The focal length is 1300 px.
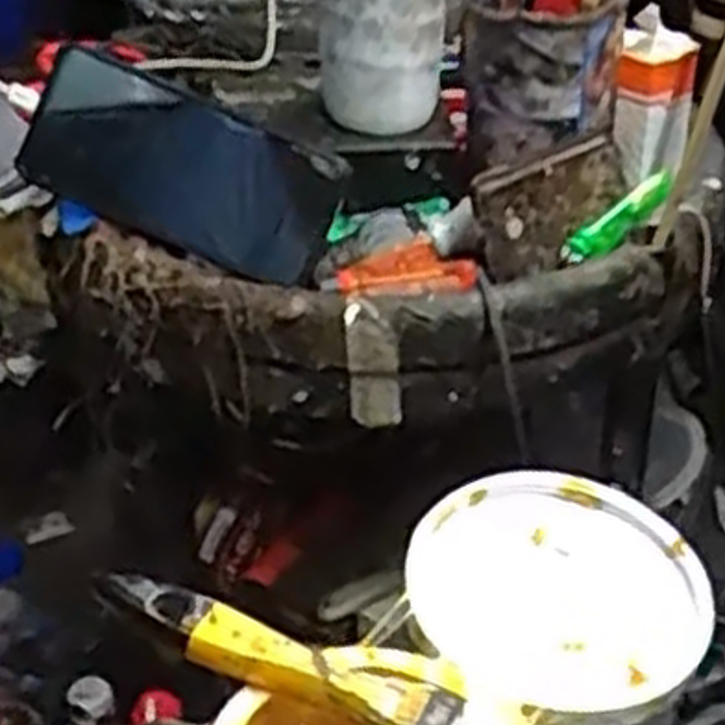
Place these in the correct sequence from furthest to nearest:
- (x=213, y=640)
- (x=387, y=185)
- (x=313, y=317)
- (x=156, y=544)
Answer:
1. (x=156, y=544)
2. (x=387, y=185)
3. (x=313, y=317)
4. (x=213, y=640)

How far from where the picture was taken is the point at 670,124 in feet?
2.307

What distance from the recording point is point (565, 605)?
45.7 cm

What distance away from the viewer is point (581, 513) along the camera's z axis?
0.491 meters

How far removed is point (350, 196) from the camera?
2.358 feet

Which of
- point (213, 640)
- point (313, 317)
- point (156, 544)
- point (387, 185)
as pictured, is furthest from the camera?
point (156, 544)

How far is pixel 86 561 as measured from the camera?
1290 mm

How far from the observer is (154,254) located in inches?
26.60

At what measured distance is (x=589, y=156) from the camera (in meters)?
0.684

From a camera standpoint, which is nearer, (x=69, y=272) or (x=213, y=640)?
(x=213, y=640)

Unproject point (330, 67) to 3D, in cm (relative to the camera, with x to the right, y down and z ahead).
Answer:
(-1.7, -15.9, 71.1)

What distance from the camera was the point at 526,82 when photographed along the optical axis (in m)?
0.679

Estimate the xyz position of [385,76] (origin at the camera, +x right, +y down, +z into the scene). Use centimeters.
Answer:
(1.3, -15.2, 69.7)

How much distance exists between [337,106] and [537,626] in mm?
370

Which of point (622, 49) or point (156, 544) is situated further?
point (156, 544)

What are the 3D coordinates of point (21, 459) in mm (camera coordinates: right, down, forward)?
(-384, 111, 1497)

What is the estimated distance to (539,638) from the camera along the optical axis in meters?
0.444

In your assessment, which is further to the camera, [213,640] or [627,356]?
[627,356]

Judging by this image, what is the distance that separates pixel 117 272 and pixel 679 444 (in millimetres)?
411

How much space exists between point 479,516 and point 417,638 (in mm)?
72

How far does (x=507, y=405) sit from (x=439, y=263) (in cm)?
8.1

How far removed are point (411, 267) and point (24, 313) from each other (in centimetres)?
22.5

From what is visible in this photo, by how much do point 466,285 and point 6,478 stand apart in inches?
38.63
